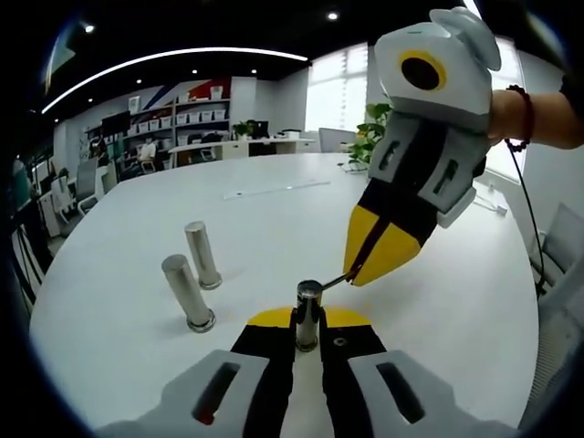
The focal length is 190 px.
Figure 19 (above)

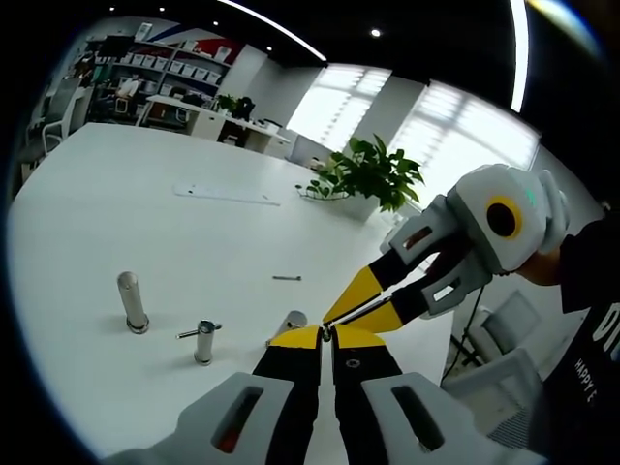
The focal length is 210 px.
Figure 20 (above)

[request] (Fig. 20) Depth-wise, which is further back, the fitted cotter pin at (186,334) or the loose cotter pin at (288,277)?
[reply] The loose cotter pin
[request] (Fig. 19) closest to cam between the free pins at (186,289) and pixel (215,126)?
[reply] The free pins at (186,289)
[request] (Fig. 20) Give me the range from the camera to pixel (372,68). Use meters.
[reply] 2.80 m
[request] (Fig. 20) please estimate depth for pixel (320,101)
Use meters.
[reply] 3.57 m
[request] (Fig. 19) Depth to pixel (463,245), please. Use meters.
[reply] 0.26 m
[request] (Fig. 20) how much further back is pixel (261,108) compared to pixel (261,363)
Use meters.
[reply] 4.76 m
